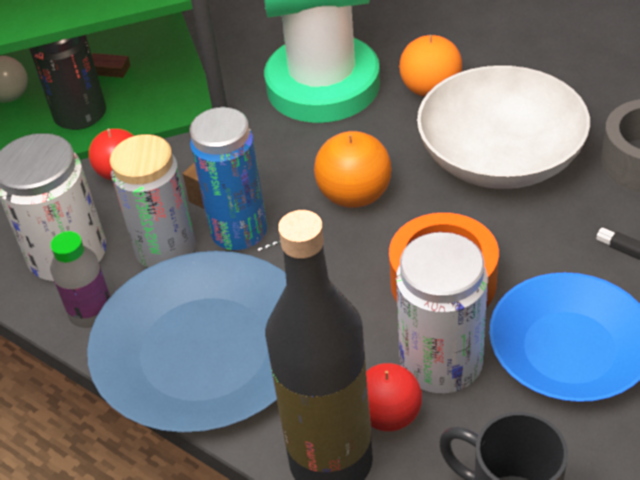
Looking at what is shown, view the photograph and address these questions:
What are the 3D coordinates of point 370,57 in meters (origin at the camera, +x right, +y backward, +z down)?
(0.062, -1.298, -0.223)

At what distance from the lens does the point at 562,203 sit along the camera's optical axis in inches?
45.30

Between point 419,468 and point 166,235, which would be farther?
point 166,235

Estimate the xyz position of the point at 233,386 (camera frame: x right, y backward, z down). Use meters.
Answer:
(-0.083, -1.012, 0.140)

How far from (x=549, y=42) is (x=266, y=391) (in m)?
0.63

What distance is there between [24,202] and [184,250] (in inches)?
6.82

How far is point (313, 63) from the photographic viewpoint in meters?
1.24

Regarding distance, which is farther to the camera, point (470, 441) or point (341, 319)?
point (470, 441)

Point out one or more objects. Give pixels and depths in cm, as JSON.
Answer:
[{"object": "jar", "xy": [228, 178], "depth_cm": 105.7}]

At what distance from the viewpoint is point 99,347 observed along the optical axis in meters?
1.04

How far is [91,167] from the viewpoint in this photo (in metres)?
1.25

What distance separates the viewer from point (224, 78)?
1.35 m

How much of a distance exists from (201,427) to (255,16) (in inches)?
26.49

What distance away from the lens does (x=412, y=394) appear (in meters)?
0.94

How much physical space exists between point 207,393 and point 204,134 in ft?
0.82

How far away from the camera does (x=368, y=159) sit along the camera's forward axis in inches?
44.06

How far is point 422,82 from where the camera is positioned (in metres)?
1.25

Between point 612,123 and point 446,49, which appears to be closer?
point 612,123
